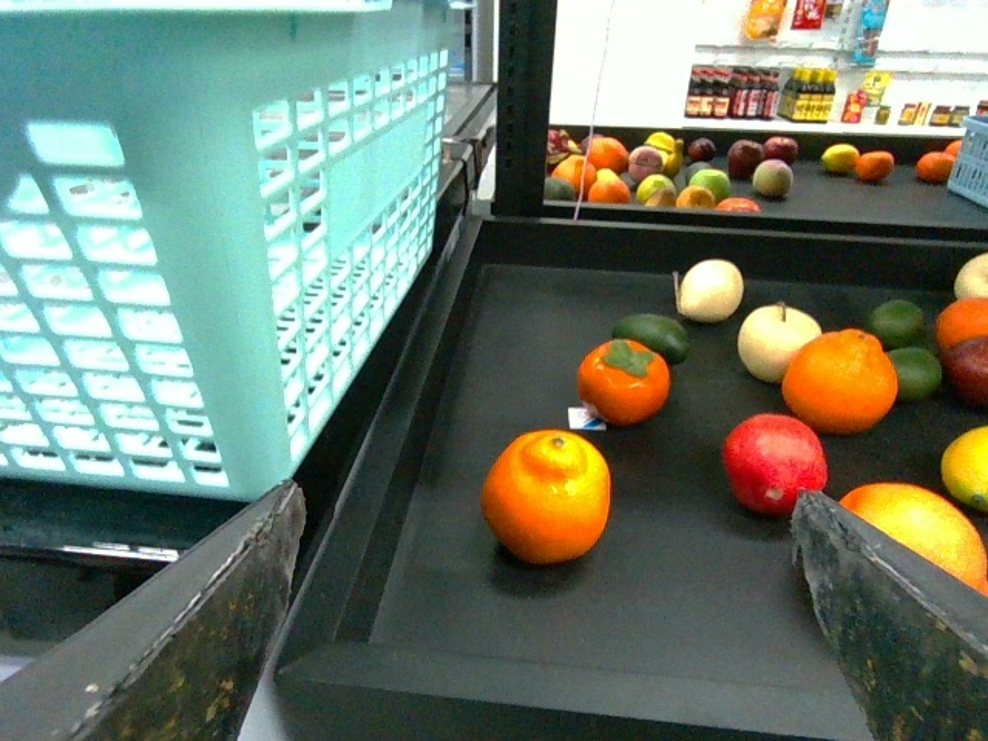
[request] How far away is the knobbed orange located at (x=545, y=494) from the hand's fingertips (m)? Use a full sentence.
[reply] Measured from the fingertips, the knobbed orange located at (x=545, y=494) is 0.328 metres away.
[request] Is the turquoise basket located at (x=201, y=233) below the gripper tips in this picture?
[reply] No.
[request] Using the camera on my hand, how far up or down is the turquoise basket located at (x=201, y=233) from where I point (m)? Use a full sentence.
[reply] Aligning the fingers with the turquoise basket located at (x=201, y=233), as seen in the wrist camera, takes a vertical move of 0.011 metres up.
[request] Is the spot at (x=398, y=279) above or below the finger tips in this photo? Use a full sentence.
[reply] The spot at (x=398, y=279) appears above the finger tips in the photo.
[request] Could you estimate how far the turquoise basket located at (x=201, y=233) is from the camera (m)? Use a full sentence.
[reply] The depth at the turquoise basket located at (x=201, y=233) is 0.197 metres.
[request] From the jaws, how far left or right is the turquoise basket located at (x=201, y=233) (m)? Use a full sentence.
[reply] Taken left-right from the claw, the turquoise basket located at (x=201, y=233) is located 0.103 metres left.
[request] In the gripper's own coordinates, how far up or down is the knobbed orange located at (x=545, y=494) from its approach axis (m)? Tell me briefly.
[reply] Move 0.212 metres down.
